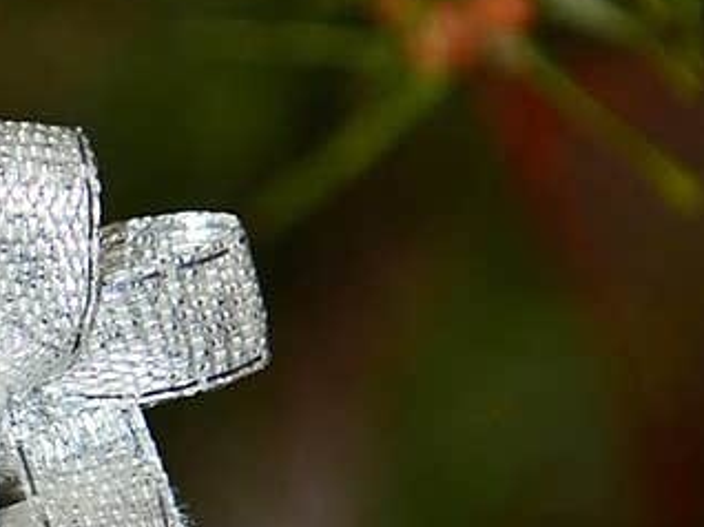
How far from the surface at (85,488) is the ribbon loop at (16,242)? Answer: Around 1.4 centimeters.
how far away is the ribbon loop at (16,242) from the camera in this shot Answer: It's about 19.8 centimeters away.
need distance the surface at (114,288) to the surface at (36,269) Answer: Approximately 0.6 centimeters.
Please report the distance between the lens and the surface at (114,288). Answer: About 20.2 centimeters from the camera.
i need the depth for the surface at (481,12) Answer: Roughly 24.1 centimeters from the viewpoint.
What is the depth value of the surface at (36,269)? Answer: Somewhere near 19.8 centimeters.
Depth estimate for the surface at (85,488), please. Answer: The depth is 20.1 centimeters.
